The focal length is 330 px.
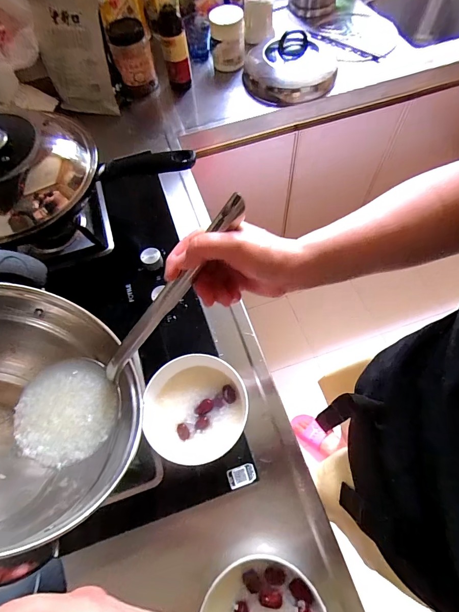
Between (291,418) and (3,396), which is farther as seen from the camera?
(291,418)

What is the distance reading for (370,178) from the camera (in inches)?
49.20

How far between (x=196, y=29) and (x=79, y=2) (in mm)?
319

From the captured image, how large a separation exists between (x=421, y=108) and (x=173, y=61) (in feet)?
2.453

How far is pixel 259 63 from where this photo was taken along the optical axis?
2.744 feet

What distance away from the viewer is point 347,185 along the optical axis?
123.8 cm

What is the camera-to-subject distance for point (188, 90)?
88.6 centimetres

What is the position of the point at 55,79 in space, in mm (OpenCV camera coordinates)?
(-433, -566, 823)

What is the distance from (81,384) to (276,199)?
0.977 metres

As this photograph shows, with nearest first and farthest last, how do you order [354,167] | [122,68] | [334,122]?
[122,68] → [334,122] → [354,167]

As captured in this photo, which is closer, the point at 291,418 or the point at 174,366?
the point at 174,366

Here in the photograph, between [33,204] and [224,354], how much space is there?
0.417 metres

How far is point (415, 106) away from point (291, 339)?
2.842 feet

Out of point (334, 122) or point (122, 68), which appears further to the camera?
point (334, 122)

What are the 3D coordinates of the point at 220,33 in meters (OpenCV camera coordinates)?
(-0.021, -0.684, 0.824)

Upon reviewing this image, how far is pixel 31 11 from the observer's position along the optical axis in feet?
2.367

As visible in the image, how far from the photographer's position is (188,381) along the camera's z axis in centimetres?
50.7

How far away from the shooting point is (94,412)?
380mm

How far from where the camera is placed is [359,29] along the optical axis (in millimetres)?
969

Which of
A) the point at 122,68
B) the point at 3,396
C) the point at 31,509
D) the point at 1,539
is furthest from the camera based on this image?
the point at 122,68

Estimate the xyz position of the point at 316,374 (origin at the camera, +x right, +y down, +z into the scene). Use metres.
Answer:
(0.358, 0.278, 1.331)

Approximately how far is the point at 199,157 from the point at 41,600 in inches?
36.65

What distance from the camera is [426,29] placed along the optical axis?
3.789 ft
